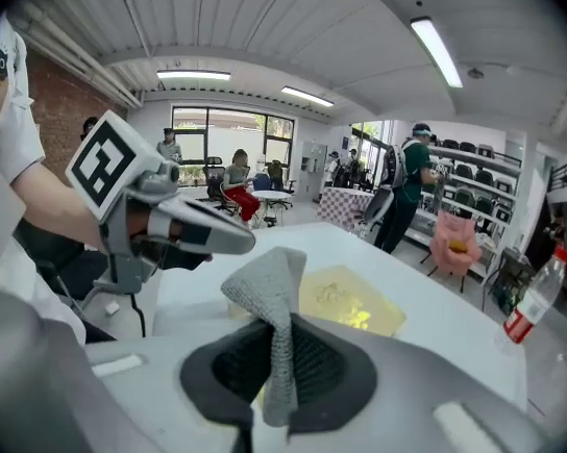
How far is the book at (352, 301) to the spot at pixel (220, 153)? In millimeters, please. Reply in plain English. The distance from the book at (352, 301) to the spot at pixel (220, 153) is 4900 mm.
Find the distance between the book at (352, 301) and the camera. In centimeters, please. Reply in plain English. The estimated depth of the book at (352, 301) from the camera is 22.2 cm.
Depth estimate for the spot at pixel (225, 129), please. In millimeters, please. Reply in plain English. In camera coordinates, the spot at pixel (225, 129) has a depth of 3985 mm.
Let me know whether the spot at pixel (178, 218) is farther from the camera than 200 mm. no
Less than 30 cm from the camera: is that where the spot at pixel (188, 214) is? yes
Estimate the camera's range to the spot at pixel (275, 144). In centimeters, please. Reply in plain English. The spot at pixel (275, 144) is at a depth of 471.8 cm.
